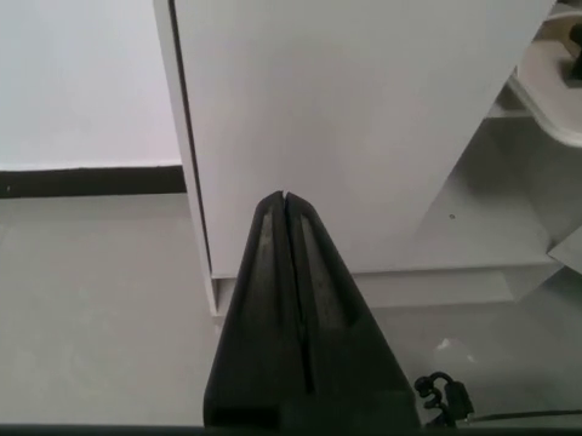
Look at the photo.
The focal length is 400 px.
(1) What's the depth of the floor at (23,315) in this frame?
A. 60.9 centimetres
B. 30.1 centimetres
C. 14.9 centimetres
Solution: A.
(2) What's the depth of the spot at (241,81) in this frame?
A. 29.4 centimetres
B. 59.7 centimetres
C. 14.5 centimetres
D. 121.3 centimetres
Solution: A.
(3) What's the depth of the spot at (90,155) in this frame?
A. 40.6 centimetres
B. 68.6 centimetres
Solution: B.
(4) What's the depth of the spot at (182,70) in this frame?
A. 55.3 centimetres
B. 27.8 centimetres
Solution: B.
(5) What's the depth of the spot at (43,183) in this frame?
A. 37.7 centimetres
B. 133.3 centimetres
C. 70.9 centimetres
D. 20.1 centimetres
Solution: C.
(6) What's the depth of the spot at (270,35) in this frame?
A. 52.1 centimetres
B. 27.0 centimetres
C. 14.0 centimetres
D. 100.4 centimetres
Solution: B.
